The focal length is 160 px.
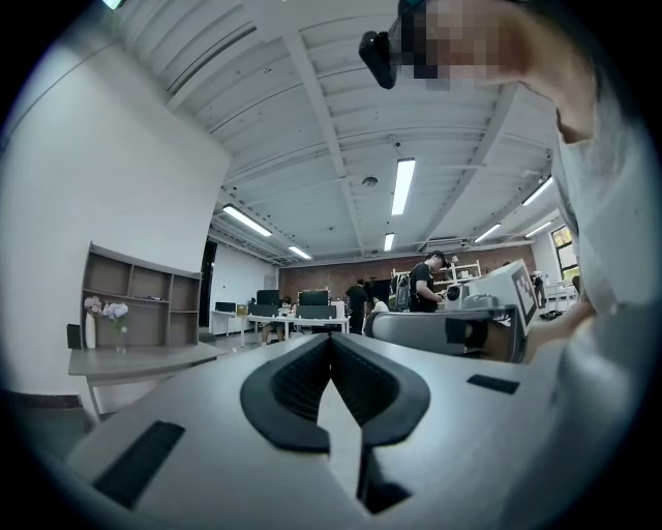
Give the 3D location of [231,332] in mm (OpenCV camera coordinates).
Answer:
(-2910, 2012, 3876)

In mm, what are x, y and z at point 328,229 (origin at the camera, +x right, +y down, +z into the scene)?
(-72, -885, 3927)

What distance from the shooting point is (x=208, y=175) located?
1.287 m

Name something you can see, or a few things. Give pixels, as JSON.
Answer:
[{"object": "desk", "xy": [136, 361]}]

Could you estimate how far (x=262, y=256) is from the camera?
495.6cm

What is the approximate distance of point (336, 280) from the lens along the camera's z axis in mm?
5111

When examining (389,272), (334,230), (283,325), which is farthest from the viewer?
(389,272)

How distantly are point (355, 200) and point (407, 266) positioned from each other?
10.883 feet

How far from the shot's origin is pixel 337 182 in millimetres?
2328

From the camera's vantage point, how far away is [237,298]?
4.412 m

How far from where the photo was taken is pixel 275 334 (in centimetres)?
342.8

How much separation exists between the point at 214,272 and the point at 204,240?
124.68 inches

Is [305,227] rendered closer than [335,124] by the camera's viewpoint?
No

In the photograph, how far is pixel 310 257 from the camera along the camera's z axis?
5108mm

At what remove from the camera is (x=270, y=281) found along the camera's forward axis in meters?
5.249

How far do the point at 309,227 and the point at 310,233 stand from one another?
0.355 meters

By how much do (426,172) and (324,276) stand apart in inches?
160.35

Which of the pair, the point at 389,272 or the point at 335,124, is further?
the point at 389,272
